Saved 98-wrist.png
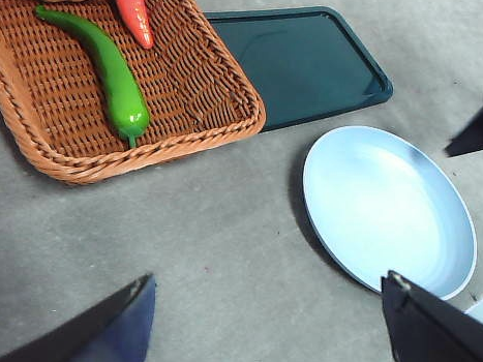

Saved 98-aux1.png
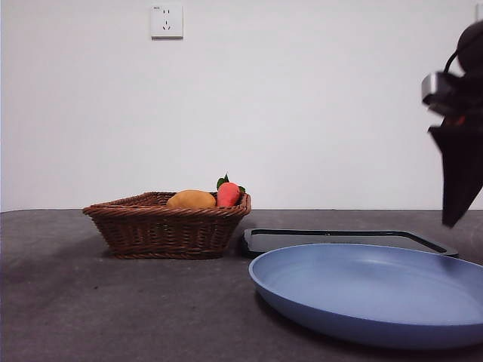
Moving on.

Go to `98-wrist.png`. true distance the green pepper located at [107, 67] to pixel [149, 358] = 9.2 inches
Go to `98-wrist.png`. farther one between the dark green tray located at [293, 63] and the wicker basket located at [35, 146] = The dark green tray
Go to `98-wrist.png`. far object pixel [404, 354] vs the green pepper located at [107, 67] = The green pepper located at [107, 67]
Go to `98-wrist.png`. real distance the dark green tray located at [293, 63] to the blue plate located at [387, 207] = 7.9 inches
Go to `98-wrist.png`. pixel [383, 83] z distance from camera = 23.3 inches
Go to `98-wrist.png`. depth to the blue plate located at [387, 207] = 19.1 inches
